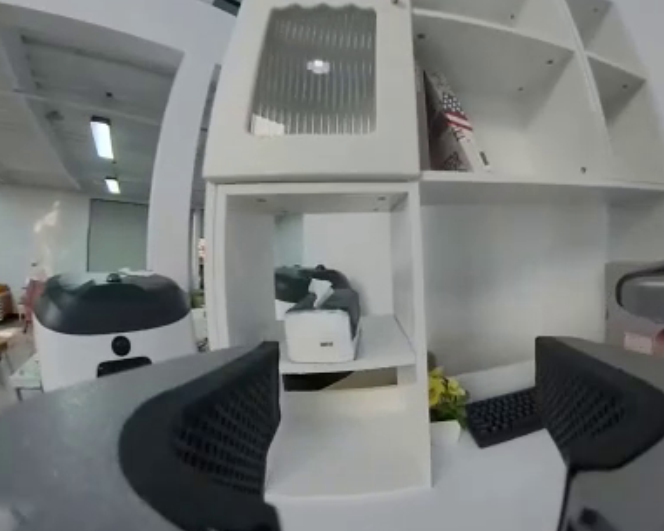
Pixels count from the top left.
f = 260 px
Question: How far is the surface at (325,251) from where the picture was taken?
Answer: 1.646 m.

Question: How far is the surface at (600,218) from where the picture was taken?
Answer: 0.553 m.

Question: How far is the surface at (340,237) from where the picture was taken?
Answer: 1.542 m.

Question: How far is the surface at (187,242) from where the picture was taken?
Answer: 1.534 m.

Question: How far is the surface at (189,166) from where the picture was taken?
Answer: 1.478 m.

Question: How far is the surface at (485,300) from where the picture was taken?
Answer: 0.926 m.

